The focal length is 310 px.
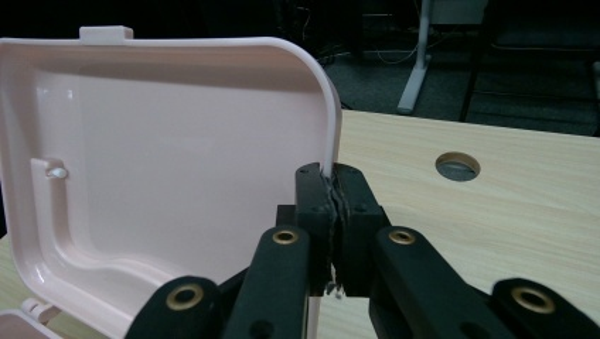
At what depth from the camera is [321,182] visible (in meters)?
0.092

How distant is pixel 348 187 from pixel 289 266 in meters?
0.035

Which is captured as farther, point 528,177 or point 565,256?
point 528,177

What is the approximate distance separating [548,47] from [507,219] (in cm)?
89.3

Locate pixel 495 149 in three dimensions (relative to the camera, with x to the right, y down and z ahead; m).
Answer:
(0.244, -0.025, 0.380)

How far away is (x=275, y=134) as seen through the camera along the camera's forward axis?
141 mm

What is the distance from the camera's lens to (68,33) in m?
1.178

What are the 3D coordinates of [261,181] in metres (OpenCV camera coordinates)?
(-0.019, 0.006, 0.153)

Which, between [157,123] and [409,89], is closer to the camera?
[157,123]

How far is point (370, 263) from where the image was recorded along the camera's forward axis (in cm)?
7.6

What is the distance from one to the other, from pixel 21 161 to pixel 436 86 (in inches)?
64.32

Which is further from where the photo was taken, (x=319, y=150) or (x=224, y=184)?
(x=224, y=184)

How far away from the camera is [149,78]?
0.171 metres

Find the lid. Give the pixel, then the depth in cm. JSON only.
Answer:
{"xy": [176, 175], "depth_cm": 17.6}

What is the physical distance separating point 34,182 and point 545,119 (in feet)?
5.214

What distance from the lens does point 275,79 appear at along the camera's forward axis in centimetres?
13.2

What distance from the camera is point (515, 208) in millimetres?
320

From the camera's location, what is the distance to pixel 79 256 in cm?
20.8
